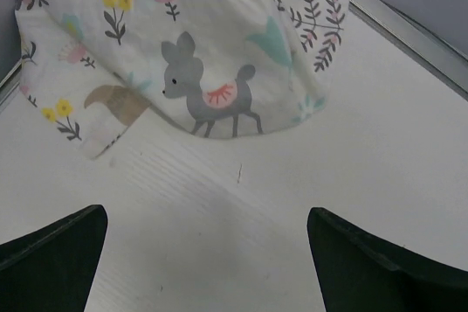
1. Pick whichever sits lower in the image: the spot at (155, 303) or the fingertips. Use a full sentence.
In the image, the spot at (155, 303) appears lower than the fingertips.
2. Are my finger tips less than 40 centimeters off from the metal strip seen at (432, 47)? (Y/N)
Y
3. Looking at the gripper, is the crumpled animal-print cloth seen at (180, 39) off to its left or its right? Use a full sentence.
The crumpled animal-print cloth seen at (180, 39) lies to the gripper's left.
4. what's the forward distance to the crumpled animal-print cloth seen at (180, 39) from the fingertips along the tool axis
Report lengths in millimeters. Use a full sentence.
Measured along the approach axis, the fingertips are short of the crumpled animal-print cloth seen at (180, 39) by 149 millimeters.
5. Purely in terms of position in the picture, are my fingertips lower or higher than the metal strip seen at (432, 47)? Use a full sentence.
The fingertips are lower in the picture.
